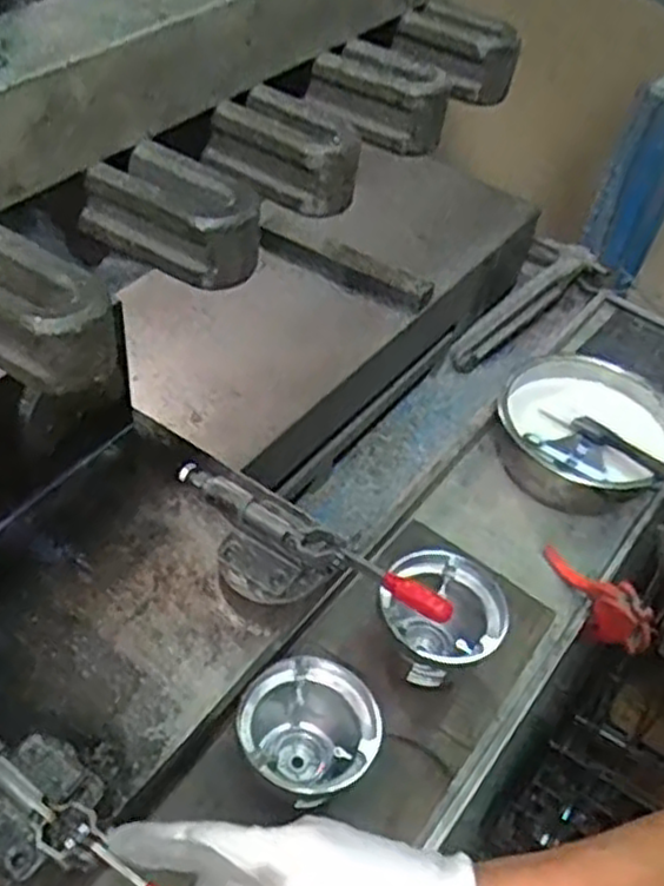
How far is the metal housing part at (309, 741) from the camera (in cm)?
58.4
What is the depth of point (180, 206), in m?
0.27
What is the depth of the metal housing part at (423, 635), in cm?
64.1
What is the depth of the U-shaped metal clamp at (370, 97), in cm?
35.0
